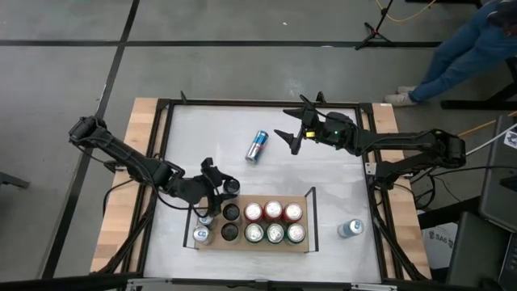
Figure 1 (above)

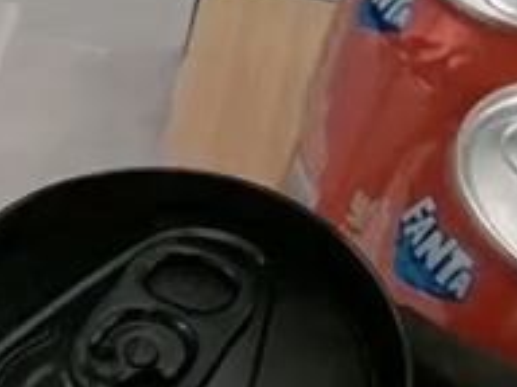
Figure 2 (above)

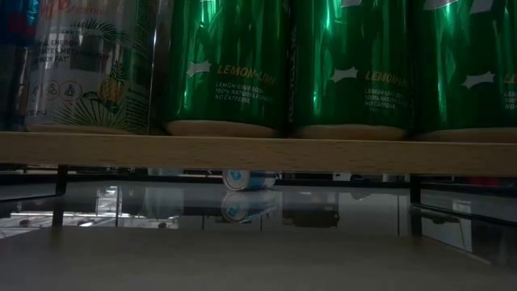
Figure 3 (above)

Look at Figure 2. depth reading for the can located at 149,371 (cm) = 8.9
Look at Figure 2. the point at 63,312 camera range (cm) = 9.2
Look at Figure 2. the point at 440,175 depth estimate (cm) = 17.7
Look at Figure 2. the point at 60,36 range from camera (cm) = 41.3
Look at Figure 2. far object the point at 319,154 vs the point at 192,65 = point at 192,65
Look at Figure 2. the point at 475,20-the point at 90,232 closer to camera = point at 90,232
